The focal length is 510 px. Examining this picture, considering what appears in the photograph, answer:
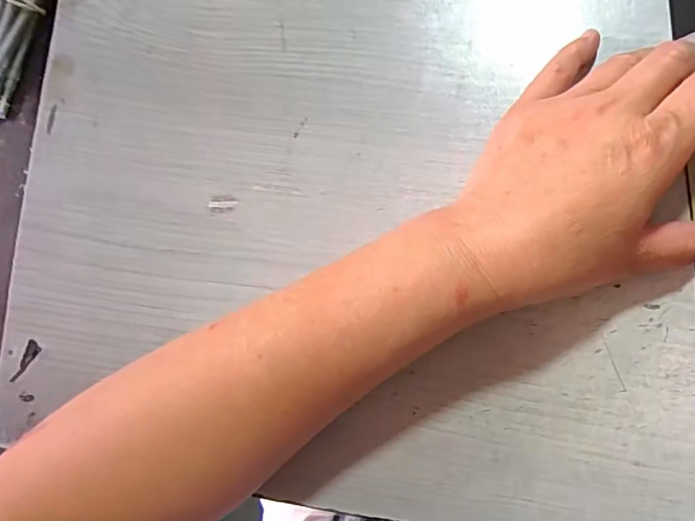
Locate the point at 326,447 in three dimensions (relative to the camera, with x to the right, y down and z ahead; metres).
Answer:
(-0.009, 0.097, 0.262)

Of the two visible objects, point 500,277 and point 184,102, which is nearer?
point 500,277

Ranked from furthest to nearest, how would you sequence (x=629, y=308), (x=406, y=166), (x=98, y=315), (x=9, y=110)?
1. (x=9, y=110)
2. (x=98, y=315)
3. (x=406, y=166)
4. (x=629, y=308)

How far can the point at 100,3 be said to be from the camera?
32.7 cm

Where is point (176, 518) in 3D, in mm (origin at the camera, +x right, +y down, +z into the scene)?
(-70, 109, 220)

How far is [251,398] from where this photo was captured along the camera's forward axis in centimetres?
21.2

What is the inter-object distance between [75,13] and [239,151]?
133 millimetres

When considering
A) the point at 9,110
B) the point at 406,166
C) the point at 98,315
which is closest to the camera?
the point at 406,166

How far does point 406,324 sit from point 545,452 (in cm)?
10.7

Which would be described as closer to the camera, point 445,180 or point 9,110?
point 445,180

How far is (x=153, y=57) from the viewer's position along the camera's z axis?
12.51 inches

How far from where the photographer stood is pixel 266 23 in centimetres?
30.3

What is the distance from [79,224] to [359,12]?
0.647ft

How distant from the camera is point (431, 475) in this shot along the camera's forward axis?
0.819 ft

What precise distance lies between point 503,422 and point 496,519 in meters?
0.047

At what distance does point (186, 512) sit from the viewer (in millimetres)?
222

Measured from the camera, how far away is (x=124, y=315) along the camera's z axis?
0.305m

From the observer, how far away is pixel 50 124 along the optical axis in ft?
1.065

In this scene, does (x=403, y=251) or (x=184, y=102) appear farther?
(x=184, y=102)

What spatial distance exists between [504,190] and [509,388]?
0.332 ft

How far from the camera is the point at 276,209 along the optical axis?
28.8 cm

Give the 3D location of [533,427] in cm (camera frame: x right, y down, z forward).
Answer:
(9.4, 8.4, 24.1)

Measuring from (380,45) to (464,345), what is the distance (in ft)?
0.553
